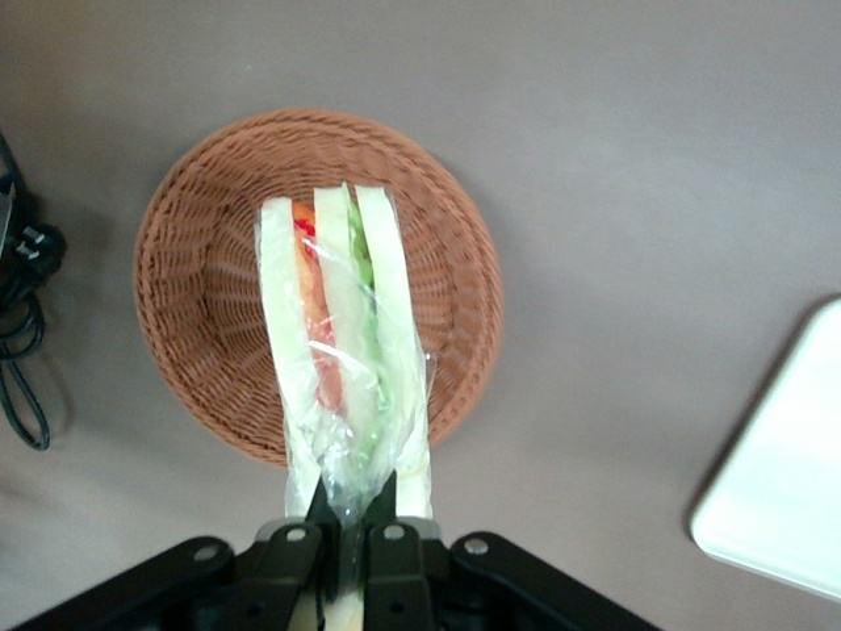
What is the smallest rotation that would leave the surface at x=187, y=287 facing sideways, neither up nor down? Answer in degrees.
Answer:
28
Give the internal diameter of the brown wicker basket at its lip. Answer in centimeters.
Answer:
26.5
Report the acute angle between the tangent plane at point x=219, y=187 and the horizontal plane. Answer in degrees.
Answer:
63
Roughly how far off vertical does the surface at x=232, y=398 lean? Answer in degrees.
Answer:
35
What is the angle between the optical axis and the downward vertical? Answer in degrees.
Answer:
17
